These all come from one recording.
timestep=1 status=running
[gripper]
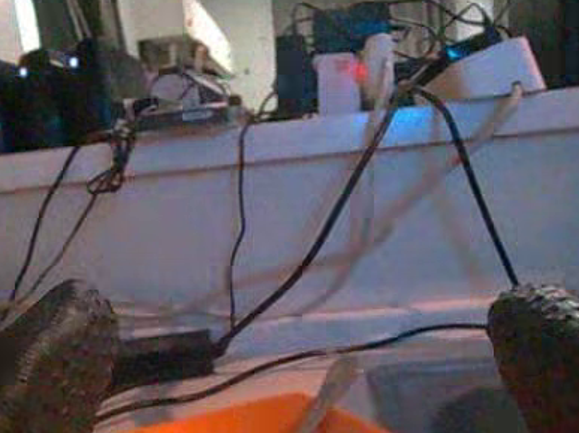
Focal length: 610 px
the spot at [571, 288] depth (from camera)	611 millimeters
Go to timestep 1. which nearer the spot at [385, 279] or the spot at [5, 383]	The spot at [5, 383]
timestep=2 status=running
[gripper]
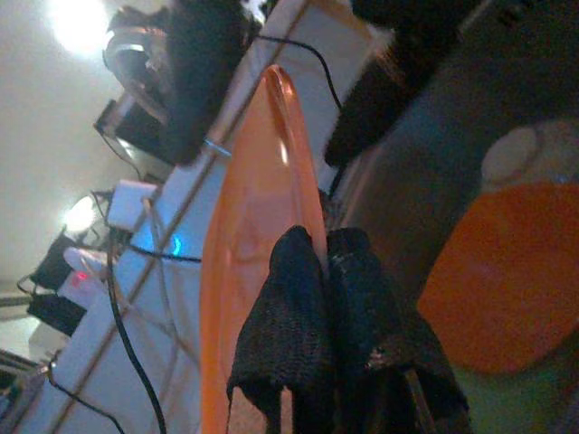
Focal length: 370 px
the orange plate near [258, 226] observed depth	174 millimeters
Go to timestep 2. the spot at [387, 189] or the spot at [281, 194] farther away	The spot at [387, 189]
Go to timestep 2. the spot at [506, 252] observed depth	370 millimeters
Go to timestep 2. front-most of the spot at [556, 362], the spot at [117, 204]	The spot at [556, 362]
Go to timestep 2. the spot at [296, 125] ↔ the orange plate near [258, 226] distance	71 millimeters
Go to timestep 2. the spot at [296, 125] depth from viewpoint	114 millimeters
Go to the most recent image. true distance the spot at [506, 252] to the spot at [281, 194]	321 millimeters
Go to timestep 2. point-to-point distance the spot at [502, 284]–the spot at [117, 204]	469 millimeters
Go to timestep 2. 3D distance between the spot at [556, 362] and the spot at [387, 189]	280 millimeters
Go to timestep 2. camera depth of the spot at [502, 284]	359 millimeters
